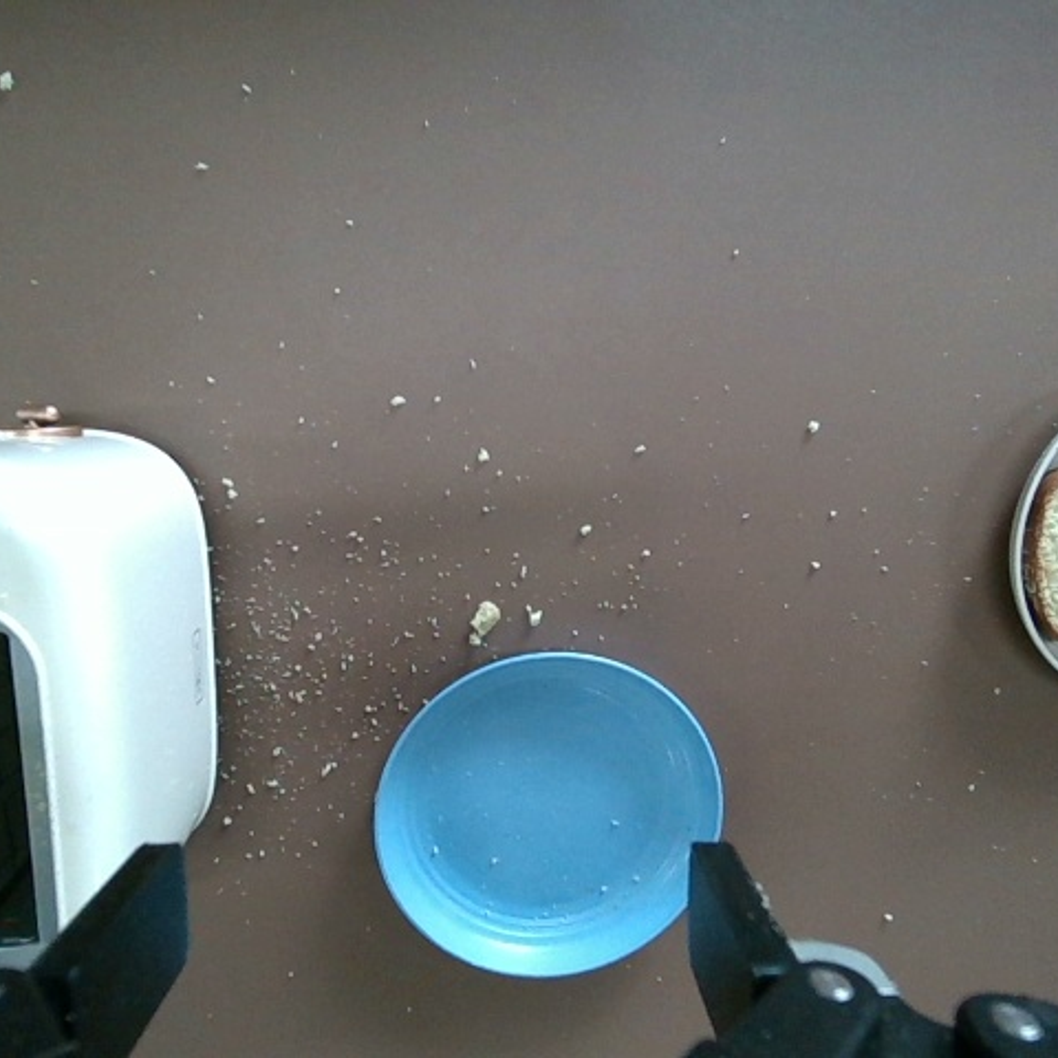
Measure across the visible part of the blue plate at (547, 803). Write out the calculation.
Physical size: about 19.5 cm
Edge pixels: (473, 964), (618, 664)
Size in the image = sqrt((618 - 473)^2 + (964 - 664)^2) = 333 px
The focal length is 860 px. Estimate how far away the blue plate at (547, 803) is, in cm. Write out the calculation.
Distance from the camera = focal length * physical size / size in the image = 860 * 19.5 / 333 = 50.4 cm
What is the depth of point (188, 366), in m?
0.443
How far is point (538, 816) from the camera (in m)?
0.499
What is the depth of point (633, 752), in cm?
49.2
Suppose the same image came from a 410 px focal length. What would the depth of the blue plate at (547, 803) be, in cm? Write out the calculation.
Distance from the camera = focal length * physical size / size in the image = 410 * 19.5 / 333 = 24.0 cm
